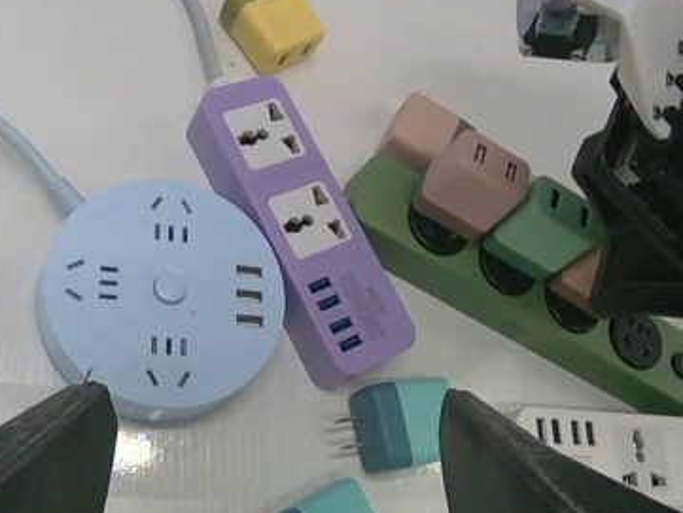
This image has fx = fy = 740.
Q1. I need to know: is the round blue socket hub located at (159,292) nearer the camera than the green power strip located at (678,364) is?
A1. yes

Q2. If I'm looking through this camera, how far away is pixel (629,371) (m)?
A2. about 0.418 m

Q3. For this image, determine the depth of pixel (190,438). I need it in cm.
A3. about 33.1 cm

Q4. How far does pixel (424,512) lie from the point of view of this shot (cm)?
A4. about 36.4 cm

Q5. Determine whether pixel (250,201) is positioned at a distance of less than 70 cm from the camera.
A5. yes

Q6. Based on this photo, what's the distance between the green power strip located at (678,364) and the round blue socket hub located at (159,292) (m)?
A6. about 0.297 m

